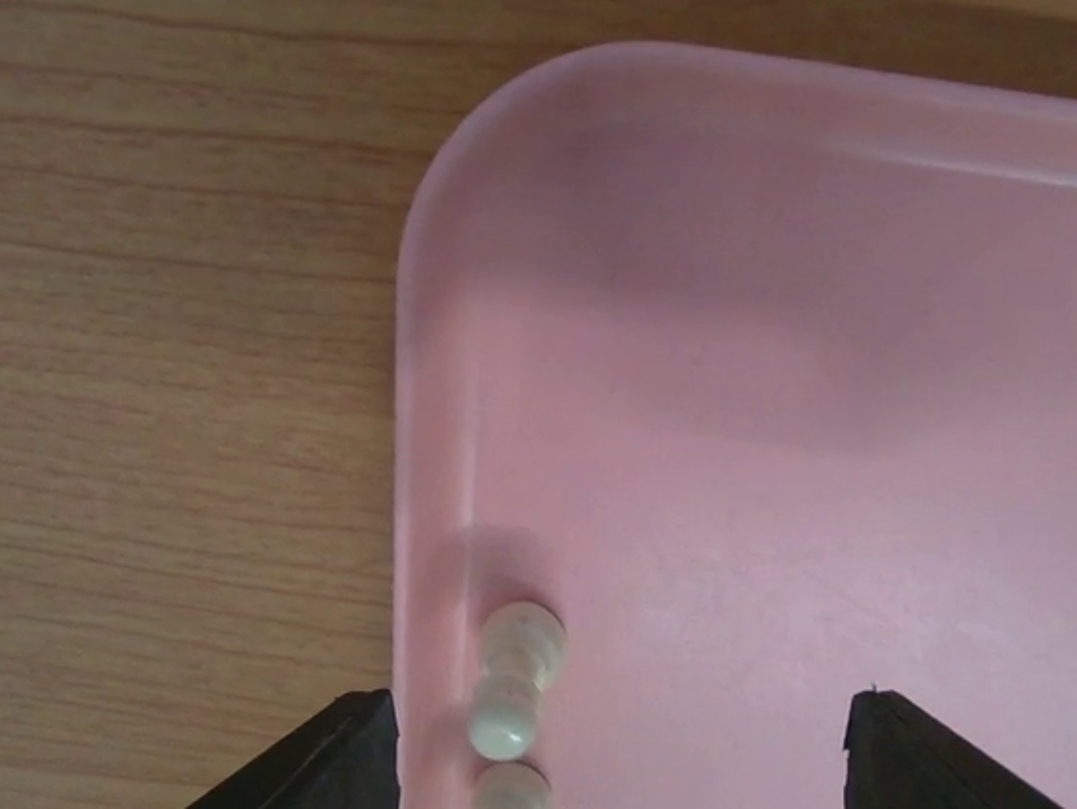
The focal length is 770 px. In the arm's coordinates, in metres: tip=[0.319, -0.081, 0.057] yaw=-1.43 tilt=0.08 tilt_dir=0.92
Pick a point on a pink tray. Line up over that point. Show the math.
Pink tray: pixel (828, 379)
Spot straight below the gripper: (639, 569)
Offset right in the picture ≈ 0.029 m
Offset up in the picture ≈ 0.035 m
Picture right, in the arm's axes = (cos(yaw), sin(yaw)) = (cos(-1.43), sin(-1.43)) = (0.140, -0.990)
Picture up, in the arm's axes = (-sin(yaw), cos(yaw)) = (0.990, 0.140)
Move = offset right * picture right + offset up * picture up = 0.029 * (0.140, -0.990) + 0.035 * (0.990, 0.140) = (0.039, -0.024) m
Goal = tip + move = (0.319, -0.081) + (0.039, -0.024) = (0.358, -0.105) m
Length of the move = sqrt(0.039^2 + (-0.024)^2) = 0.046 m
Lined up to begin with (within 0.02 m)? 0.046 >= 0.02, so no
